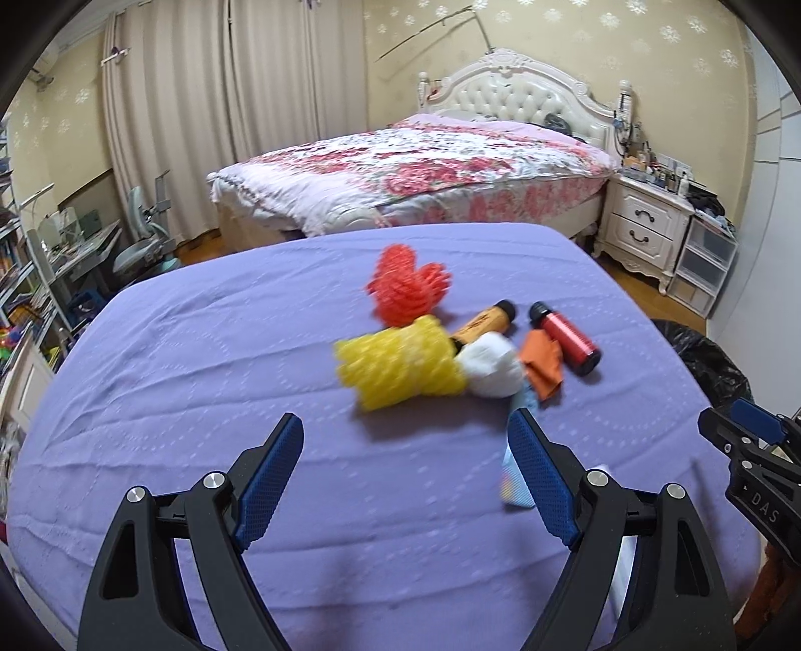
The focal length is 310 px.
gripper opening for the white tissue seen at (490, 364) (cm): 3.2
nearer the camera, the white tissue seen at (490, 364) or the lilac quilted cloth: lilac quilted cloth
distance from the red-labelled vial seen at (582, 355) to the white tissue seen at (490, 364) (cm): 8.2
